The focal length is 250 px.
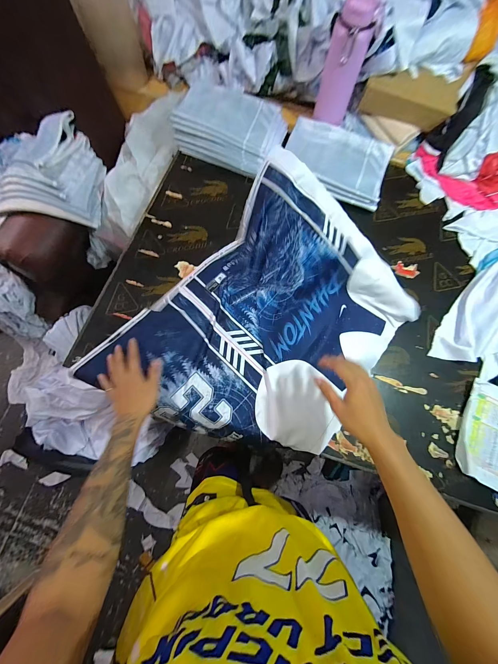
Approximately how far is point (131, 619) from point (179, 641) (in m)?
0.210

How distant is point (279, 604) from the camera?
0.234 metres

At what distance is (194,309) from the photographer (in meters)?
0.631

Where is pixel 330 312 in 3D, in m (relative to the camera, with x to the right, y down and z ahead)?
(0.208, -0.050, 0.638)

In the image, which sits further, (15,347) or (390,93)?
(15,347)

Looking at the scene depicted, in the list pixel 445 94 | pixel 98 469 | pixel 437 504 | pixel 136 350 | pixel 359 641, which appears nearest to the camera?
pixel 359 641

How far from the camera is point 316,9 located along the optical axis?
647 millimetres

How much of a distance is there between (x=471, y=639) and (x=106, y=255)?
1.208 m

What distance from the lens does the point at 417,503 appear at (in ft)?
1.091

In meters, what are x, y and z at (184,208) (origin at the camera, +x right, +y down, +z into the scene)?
(-0.184, -0.353, 0.712)

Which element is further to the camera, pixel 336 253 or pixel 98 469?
pixel 336 253

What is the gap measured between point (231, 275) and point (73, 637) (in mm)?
633

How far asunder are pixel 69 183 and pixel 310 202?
2.317ft

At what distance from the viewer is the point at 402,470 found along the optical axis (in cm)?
35.3

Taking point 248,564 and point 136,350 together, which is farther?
point 136,350

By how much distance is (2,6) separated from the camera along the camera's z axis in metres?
0.566

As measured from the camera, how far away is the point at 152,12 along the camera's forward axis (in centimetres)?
69.3

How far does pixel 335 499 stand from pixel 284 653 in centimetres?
108.4

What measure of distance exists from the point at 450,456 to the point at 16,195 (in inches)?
52.58

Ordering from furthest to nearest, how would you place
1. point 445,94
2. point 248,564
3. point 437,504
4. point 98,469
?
point 445,94 > point 98,469 > point 437,504 > point 248,564

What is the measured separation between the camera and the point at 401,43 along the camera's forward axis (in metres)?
0.605

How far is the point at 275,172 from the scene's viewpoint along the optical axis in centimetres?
57.9

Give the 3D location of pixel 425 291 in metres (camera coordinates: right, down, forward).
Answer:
(0.483, -0.111, 0.683)
